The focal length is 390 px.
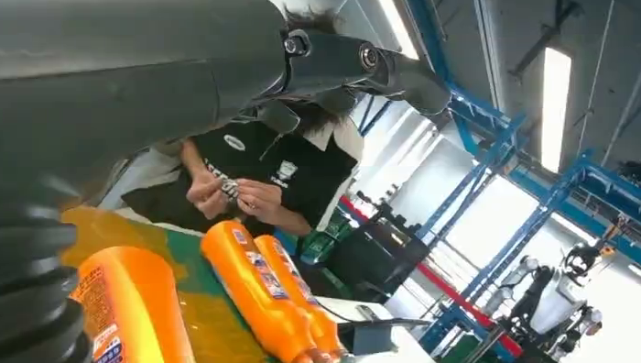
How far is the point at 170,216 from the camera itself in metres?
1.009

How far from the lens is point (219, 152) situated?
1.029 m

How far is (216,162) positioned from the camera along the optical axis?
103.2 cm

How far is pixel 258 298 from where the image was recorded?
579 millimetres
